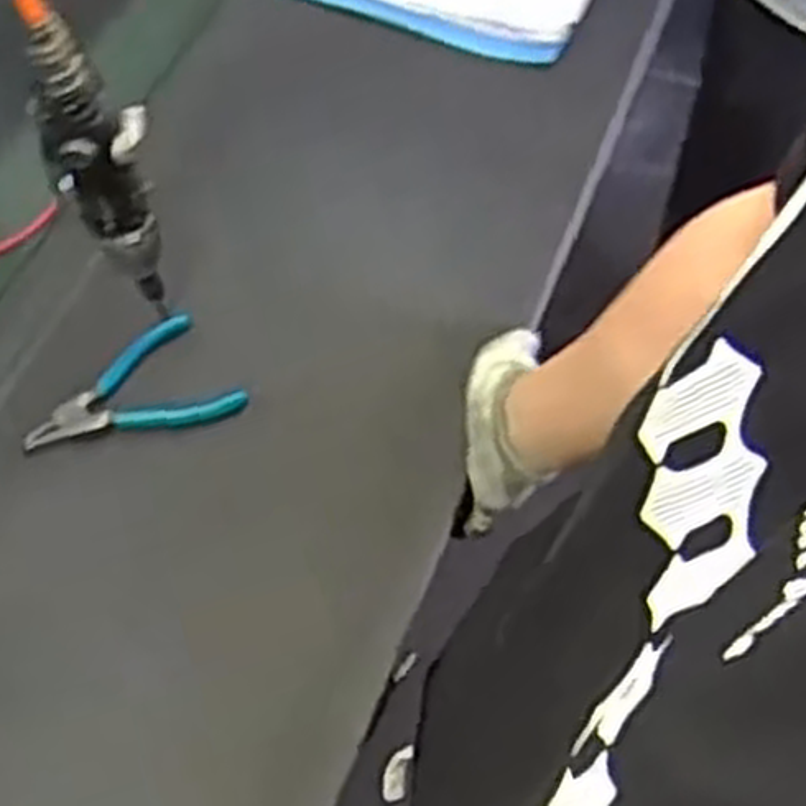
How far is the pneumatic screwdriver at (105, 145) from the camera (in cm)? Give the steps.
Opposite edges: (49, 12), (166, 313)
Physical size parallel to the image plane ≈ 18.7 cm
Size in the image = √((166 - 49)² + (313 - 12)²) = 323 px
Focal length ≈ 1290 px
Depth = focal length · physical size / size in the image = 1290 · 18.7 / 323 = 74.7 cm
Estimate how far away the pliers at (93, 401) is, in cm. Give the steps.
Opposite edges: (23, 448), (192, 321)
Physical size parallel to the image plane ≈ 13.5 cm
Size in the image = √((192 - 23)² + (448 - 321)²) = 211 px
Depth = focal length · physical size / size in the image = 1290 · 13.5 / 211 = 82.5 cm
